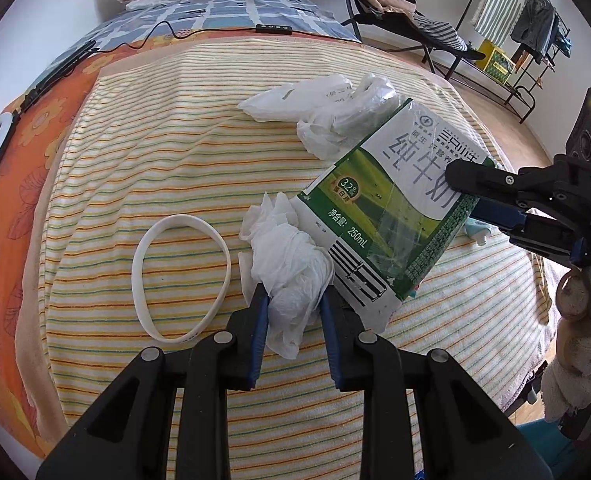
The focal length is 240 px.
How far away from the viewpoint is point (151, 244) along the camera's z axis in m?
0.129

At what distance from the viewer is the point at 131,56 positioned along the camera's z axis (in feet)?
0.708

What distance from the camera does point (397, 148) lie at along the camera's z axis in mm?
125

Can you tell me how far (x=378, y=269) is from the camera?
0.374 feet

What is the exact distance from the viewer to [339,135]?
14.9 cm

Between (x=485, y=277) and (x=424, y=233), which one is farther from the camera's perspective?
(x=485, y=277)

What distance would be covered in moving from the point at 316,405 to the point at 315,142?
0.161 m

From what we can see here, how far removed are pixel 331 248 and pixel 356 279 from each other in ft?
0.067

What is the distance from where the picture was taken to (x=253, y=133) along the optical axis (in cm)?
17.6

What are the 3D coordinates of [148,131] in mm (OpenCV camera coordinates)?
(-125, -91, 162)

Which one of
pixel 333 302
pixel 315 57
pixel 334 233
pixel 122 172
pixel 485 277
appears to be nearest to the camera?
pixel 333 302

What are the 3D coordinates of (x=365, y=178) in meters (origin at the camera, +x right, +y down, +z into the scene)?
(0.038, -0.033, 0.125)

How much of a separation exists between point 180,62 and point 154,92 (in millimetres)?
62

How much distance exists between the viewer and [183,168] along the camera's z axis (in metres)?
0.153

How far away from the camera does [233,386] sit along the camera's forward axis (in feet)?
0.214

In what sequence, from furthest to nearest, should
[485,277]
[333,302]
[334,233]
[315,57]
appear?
1. [315,57]
2. [485,277]
3. [334,233]
4. [333,302]

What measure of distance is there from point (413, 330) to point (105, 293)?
198mm

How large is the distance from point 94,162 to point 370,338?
228mm

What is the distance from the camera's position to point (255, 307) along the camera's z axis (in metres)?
0.097

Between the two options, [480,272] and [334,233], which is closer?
[334,233]

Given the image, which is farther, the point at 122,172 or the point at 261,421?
the point at 122,172

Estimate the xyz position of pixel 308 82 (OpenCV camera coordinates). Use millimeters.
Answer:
(12, -138, 180)

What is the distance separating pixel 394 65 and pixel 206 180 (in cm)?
36.8
